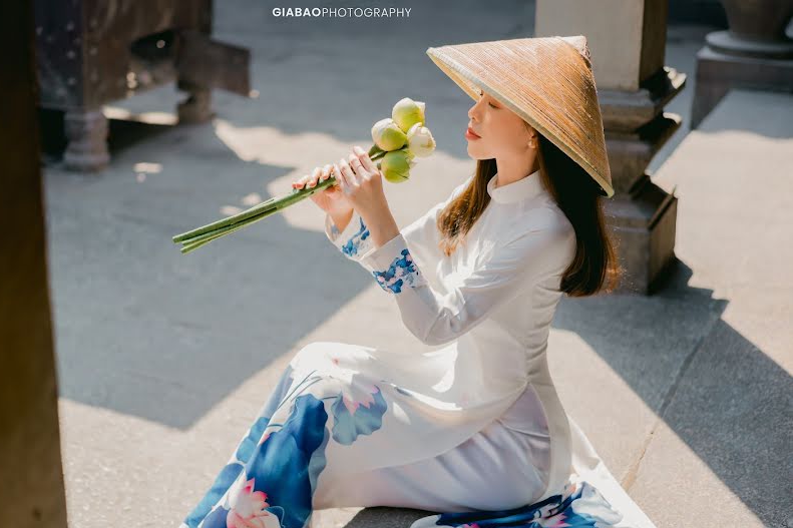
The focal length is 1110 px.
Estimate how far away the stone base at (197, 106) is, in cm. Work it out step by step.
Edges: (195, 86), (195, 124)
Physical span ≈ 23.3 cm
Span in the image = 124 − 86 = 38 px
Depth = focal length × physical span ÷ span in the image = 1110 × 23.3 ÷ 38 = 680.6 cm
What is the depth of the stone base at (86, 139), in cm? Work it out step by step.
Edges: (86, 109), (86, 171)
Physical span ≈ 32.6 cm
Span in the image = 171 − 109 = 62 px
Depth = focal length × physical span ÷ span in the image = 1110 × 32.6 ÷ 62 = 583.6 cm
